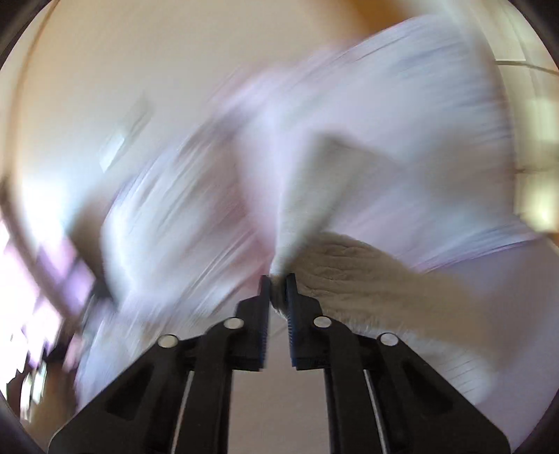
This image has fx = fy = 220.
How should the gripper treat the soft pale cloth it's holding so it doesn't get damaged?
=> Keep a gentle but steady grip and lift it slowly so it doesn't snag or tear.
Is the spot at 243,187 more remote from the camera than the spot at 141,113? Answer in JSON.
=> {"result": false}
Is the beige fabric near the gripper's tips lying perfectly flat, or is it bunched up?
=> Bunched up
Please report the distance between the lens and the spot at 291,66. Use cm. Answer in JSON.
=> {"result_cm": 25.4}
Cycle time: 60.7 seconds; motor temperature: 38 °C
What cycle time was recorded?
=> 60.7 seconds
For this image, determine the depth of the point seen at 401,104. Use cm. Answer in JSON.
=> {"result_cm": 19.0}
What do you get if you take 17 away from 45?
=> 28
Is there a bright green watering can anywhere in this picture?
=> No, there isn't one.
